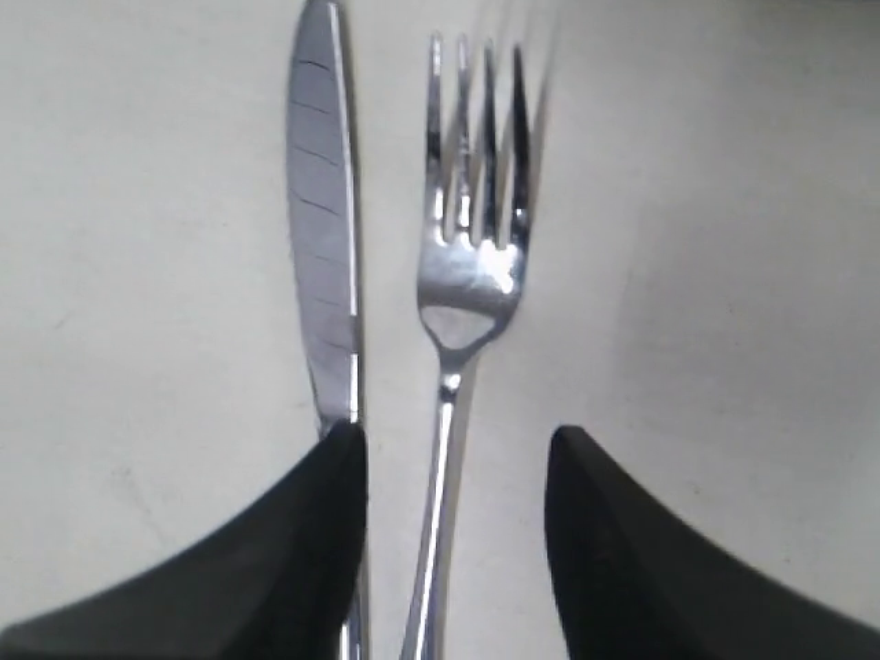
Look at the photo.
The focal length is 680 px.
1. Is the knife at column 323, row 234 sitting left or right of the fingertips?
Left
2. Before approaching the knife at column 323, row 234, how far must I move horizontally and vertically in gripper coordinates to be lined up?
Left 2.9 centimeters, up 3.1 centimeters
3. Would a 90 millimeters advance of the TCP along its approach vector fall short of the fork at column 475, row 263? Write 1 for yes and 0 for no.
0
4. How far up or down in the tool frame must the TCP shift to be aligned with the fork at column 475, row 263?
Up 2.7 centimeters
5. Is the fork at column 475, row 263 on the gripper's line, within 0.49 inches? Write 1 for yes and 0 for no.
0
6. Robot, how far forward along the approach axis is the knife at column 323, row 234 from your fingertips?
6.1 centimeters
